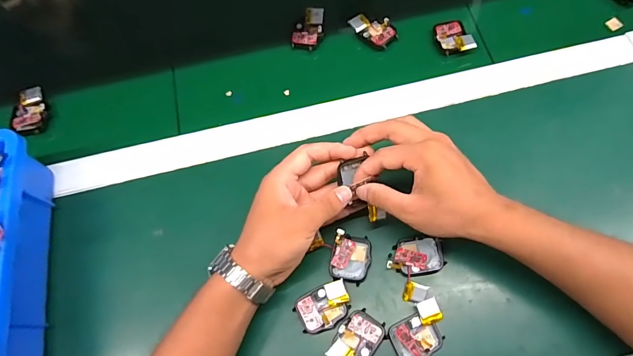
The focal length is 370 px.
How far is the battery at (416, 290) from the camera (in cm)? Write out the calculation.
Edge pixels: (404, 289), (427, 296)
Physical size ≈ 2.4 cm
Size in the image = √((427 − 404)² + (296 − 289)²) = 24 px
Depth = focal length × physical size / size in the image = 370 × 2.4 / 24 = 37.0 cm
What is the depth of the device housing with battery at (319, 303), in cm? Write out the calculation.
Edge pixels: (299, 318), (349, 296)
Physical size ≈ 5.2 cm
Size in the image = √((349 − 299)² + (318 − 296)²) = 55 px
Depth = focal length × physical size / size in the image = 370 × 5.2 / 55 = 35.0 cm
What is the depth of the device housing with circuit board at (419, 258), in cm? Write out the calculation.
Edge pixels: (386, 263), (444, 256)
Physical size ≈ 5.6 cm
Size in the image = √((444 − 386)² + (263 − 256)²) = 58 px
Depth = focal length × physical size / size in the image = 370 × 5.6 / 58 = 35.7 cm
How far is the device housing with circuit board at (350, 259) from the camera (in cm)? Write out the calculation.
Edge pixels: (344, 230), (334, 279)
Physical size ≈ 4.9 cm
Size in the image = √((344 − 334)² + (279 − 230)²) = 50 px
Depth = focal length × physical size / size in the image = 370 × 4.9 / 50 = 36.3 cm
